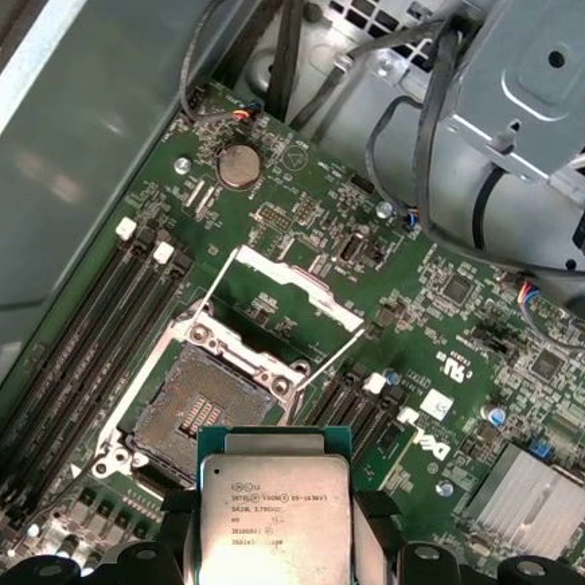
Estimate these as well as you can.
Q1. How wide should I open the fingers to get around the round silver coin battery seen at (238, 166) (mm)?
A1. About 21 mm.

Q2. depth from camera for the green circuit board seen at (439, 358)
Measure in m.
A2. About 0.261 m.

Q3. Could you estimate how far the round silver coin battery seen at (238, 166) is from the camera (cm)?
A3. About 25.6 cm.

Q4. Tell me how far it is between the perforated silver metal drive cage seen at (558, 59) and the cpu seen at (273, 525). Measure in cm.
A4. About 17.6 cm.

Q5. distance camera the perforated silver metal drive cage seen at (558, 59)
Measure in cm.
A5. About 17.8 cm.

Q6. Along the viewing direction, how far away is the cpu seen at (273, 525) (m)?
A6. About 0.143 m.

